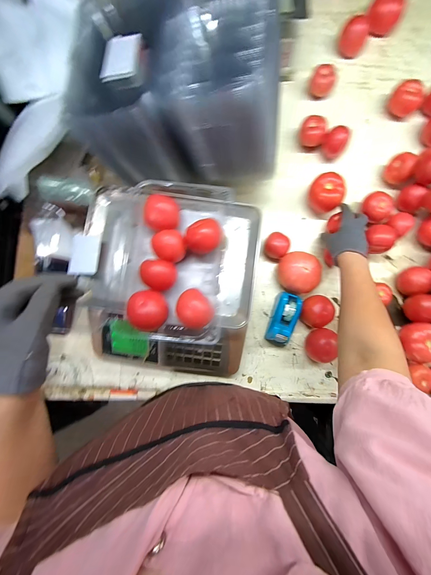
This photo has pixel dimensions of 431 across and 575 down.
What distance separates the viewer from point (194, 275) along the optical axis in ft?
1.522

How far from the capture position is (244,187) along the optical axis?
0.591 metres

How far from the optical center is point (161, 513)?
154 millimetres

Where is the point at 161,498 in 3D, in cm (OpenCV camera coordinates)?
(-3.7, 14.8, 15.9)

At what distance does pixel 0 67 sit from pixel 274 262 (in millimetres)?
679

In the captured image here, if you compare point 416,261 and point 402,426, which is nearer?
point 402,426

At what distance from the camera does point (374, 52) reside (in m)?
0.647

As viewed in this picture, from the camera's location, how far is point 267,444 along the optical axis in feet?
0.641

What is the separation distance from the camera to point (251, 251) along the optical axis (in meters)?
0.458

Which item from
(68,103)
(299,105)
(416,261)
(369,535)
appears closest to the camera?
(369,535)

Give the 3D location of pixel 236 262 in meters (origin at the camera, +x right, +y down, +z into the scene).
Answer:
(0.043, -0.045, 0.463)

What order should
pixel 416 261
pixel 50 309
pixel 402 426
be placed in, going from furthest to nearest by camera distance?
pixel 416 261 → pixel 50 309 → pixel 402 426

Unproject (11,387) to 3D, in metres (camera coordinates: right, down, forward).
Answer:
(-0.195, 0.099, 0.235)

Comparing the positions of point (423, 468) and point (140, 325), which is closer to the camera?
point (423, 468)

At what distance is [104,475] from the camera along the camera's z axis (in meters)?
0.196

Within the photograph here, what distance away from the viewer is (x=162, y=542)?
149 mm

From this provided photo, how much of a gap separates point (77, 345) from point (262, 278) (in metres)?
0.465

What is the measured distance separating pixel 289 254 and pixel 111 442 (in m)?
0.460

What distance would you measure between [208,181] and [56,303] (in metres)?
0.436

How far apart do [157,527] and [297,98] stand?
0.840 metres

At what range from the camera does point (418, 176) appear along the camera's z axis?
1.756 ft

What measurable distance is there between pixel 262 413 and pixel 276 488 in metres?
0.077

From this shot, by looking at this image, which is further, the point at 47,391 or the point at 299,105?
the point at 299,105
